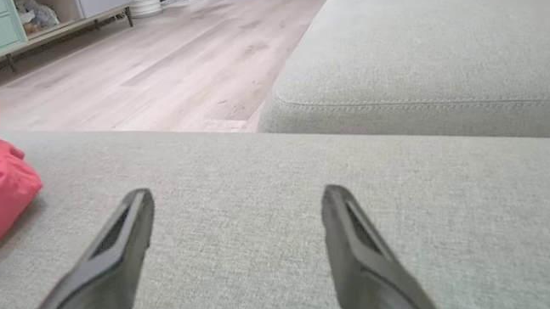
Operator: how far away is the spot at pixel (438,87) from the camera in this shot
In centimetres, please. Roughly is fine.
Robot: approximately 50 cm
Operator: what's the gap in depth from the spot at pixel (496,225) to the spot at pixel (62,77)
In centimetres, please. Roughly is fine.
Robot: approximately 178 cm
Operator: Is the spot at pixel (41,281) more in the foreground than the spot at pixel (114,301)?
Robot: no
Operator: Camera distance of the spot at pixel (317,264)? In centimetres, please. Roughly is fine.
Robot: approximately 21 cm
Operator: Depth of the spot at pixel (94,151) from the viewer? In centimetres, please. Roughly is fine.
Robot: approximately 37 cm
